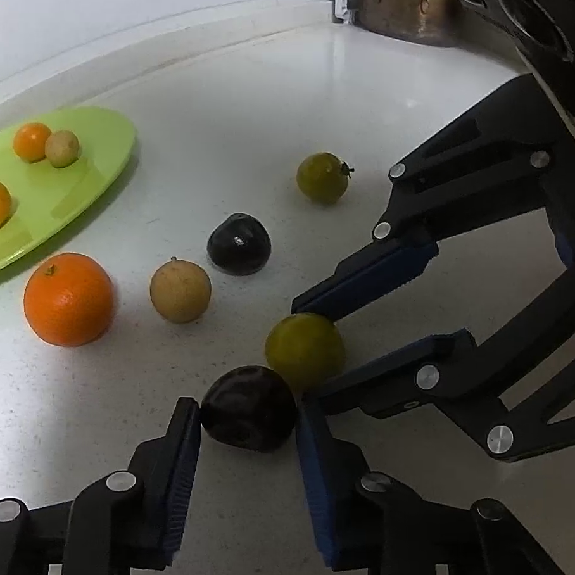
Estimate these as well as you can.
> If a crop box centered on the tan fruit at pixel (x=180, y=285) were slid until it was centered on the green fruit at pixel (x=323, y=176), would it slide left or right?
right
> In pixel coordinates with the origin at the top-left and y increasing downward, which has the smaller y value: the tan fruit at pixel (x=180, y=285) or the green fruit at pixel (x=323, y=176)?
the green fruit
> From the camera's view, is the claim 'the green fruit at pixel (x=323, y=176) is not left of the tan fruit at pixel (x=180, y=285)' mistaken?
no
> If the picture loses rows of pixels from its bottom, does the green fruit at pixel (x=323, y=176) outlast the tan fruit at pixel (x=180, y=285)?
yes
